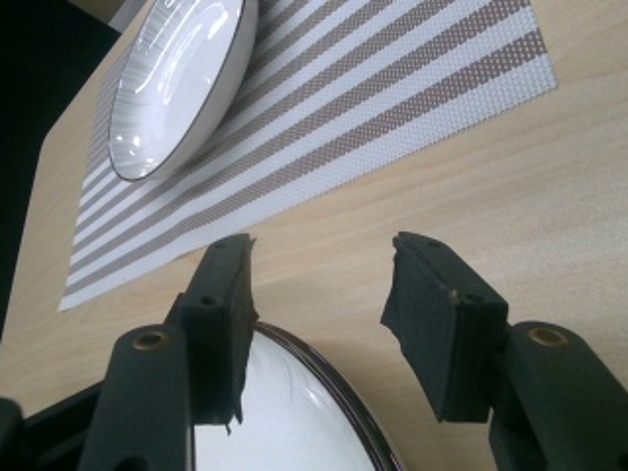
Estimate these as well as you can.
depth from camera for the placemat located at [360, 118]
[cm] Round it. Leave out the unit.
21
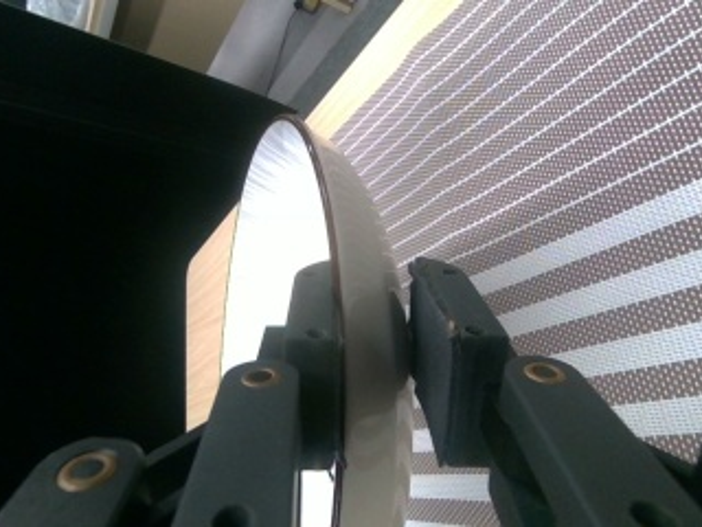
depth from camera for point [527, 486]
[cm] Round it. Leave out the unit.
7
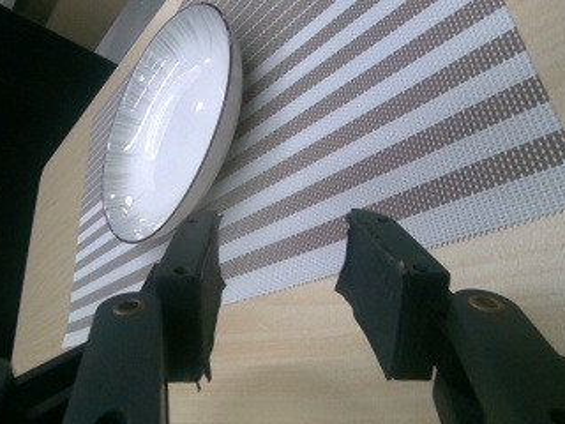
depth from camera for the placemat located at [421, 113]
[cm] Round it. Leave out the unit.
17
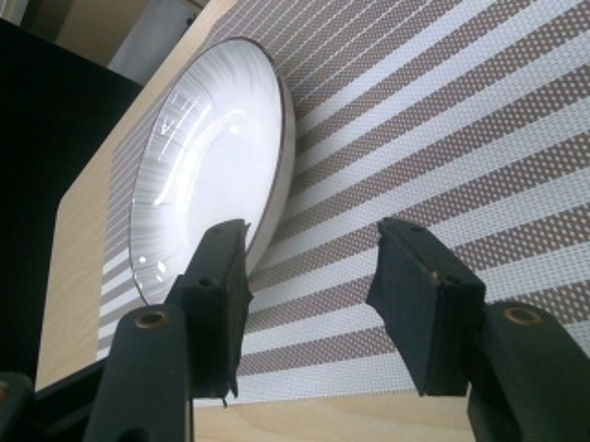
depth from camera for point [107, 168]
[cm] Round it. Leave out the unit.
49
